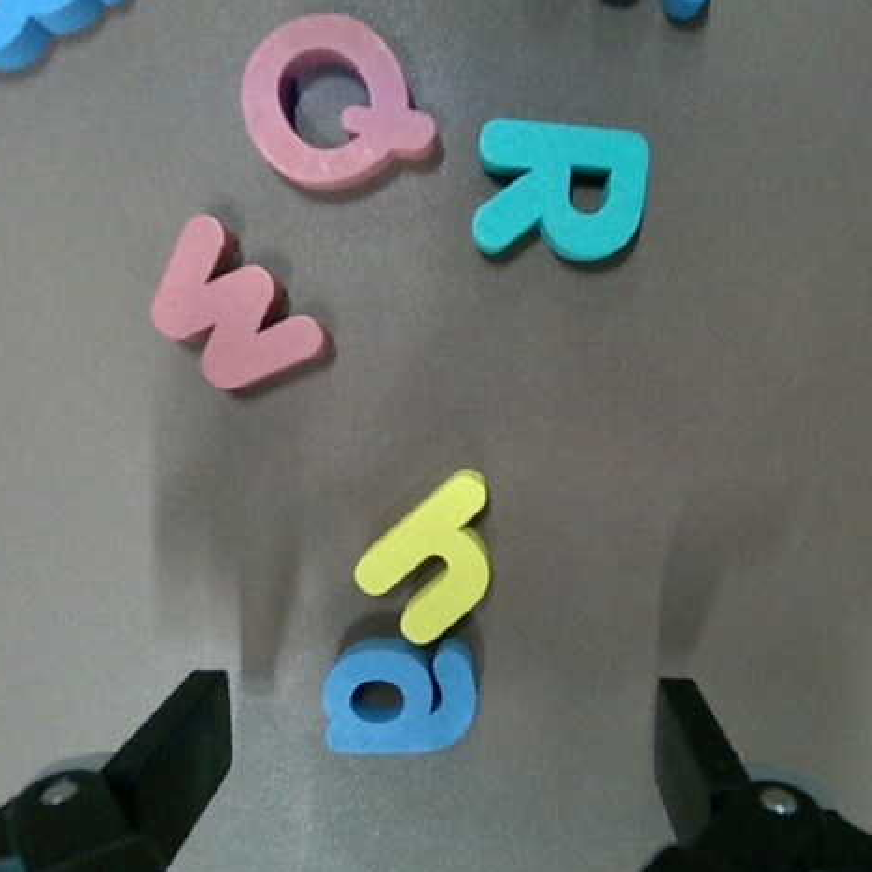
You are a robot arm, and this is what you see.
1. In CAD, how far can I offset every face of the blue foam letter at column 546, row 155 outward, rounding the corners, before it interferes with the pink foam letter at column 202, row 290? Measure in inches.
1.4
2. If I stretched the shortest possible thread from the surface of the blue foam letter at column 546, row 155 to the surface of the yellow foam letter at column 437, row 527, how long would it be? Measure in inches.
1.7
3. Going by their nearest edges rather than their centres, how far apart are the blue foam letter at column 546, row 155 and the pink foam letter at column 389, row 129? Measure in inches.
0.3
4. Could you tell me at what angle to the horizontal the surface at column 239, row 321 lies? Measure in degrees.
1
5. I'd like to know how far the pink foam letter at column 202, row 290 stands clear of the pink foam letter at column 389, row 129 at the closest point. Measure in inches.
0.6
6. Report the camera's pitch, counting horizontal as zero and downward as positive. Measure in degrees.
83
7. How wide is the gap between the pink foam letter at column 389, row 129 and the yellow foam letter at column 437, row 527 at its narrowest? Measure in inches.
2.4
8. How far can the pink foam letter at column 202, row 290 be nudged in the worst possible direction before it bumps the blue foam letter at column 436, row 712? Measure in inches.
2.3
